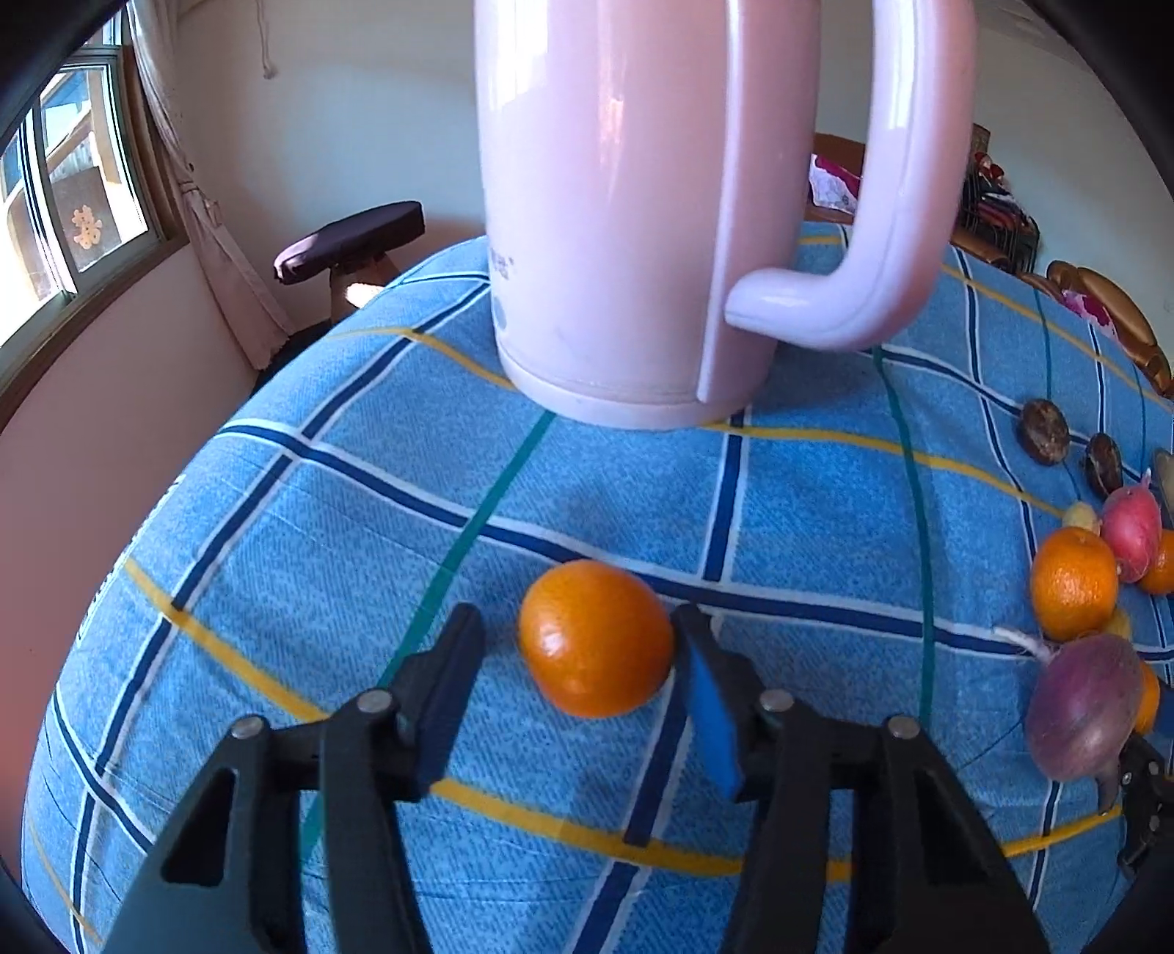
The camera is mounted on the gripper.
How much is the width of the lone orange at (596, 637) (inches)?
1.4
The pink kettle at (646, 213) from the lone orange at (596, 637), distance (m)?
0.118
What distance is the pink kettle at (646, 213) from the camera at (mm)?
113
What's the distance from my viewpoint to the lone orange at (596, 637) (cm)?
9.5
